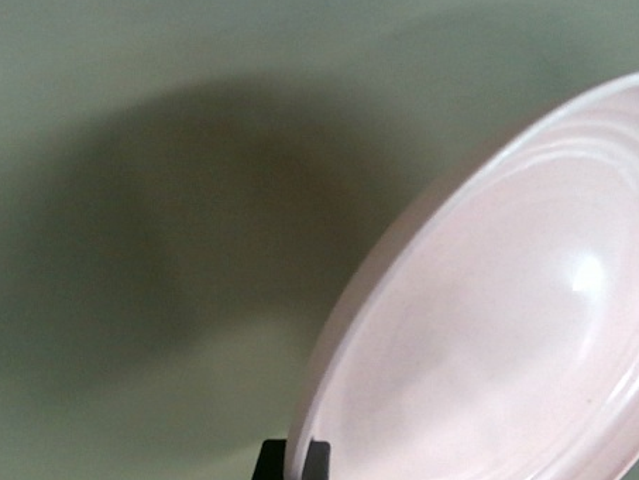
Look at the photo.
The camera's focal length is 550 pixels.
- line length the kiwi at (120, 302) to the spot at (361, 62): Kiwi not visible.
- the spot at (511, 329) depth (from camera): 0.19 meters.
